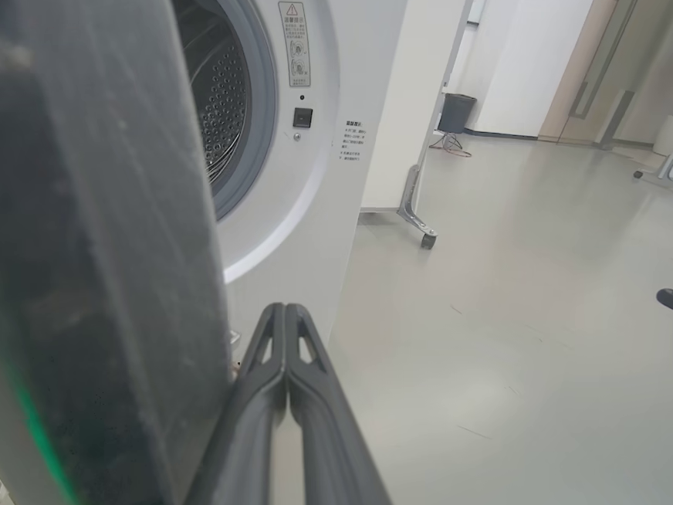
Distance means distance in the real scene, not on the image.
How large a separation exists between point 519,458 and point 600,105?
154.88 inches

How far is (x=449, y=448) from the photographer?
0.649 m

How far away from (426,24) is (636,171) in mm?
2894

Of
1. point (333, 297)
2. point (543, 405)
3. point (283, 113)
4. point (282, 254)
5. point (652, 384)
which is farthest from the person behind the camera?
point (652, 384)

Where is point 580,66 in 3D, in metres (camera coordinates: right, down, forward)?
(1.950, -1.499, 3.371)

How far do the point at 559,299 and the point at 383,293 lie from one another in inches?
21.27

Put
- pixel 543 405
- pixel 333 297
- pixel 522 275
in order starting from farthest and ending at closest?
pixel 522 275 → pixel 543 405 → pixel 333 297

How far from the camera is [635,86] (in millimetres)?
3685

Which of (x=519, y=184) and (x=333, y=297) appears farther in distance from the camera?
(x=519, y=184)

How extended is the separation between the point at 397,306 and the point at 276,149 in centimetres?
62.4

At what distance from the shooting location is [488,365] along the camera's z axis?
0.852 meters

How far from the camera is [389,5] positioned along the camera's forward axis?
40.7 centimetres

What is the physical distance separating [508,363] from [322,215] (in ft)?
2.009

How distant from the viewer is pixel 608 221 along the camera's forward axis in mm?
1966

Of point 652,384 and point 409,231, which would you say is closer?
point 652,384

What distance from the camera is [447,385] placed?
2.542 ft

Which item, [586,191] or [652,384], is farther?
[586,191]

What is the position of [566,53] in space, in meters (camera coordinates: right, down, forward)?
(1.759, -1.535, 3.228)

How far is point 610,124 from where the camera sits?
3.829m

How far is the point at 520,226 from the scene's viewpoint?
165.8 centimetres

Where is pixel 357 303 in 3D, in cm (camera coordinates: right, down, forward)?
(5.1, 12.7, 96.2)

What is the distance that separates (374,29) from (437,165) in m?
1.995

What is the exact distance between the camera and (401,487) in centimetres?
56.6
